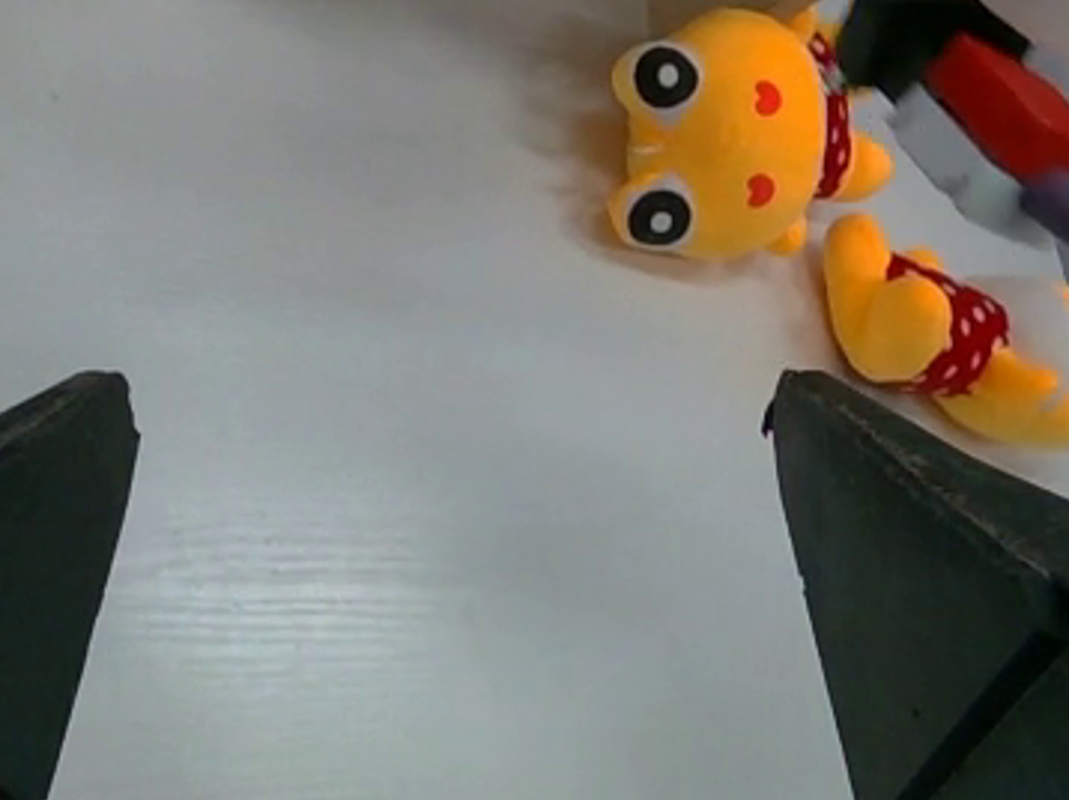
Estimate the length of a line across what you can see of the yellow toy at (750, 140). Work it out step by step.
Real size ≈ 10.9 cm
Edge pixels: (750, 13), (750, 252)
Size in the image = 252 − 13 = 239 px
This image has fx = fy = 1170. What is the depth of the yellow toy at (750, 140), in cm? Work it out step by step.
Depth = focal length × real size ÷ size in the image = 1170 × 10.9 ÷ 239 = 53.4 cm
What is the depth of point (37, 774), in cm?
12.0
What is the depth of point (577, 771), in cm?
43.0
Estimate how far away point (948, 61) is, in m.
0.134
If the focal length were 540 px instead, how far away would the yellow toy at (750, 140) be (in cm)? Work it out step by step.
Depth = focal length × real size ÷ size in the image = 540 × 10.9 ÷ 239 = 24.6 cm
